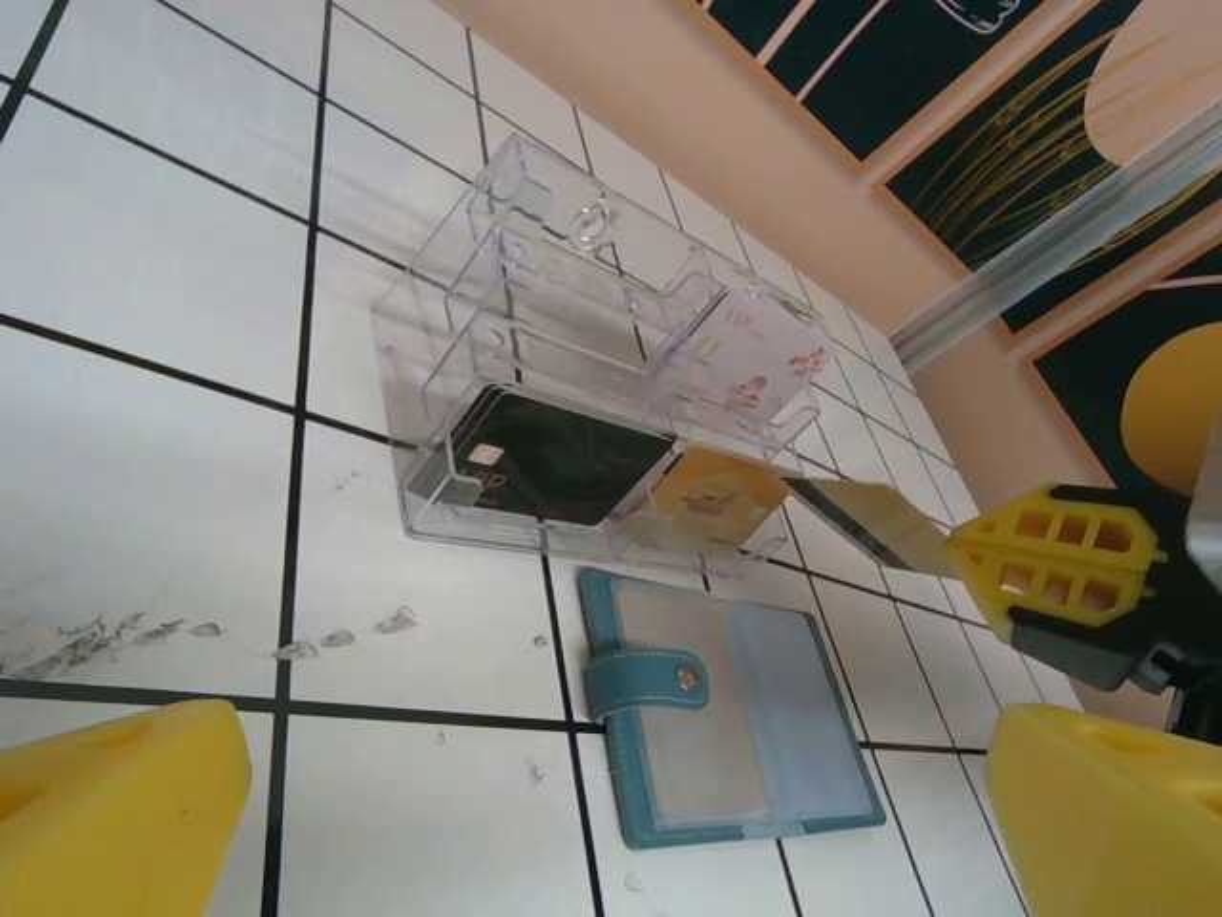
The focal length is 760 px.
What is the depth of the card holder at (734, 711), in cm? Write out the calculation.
True span ≈ 10.0 cm
Opposite edges: (721, 600), (742, 840)
Span in the image = √((742 - 721)² + (840 - 600)²) = 241 px
Depth = focal length · true span / span in the image = 760 · 10.0 / 241 = 31.5 cm
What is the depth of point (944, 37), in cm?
64.0
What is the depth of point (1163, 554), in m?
0.217
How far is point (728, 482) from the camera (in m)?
0.340
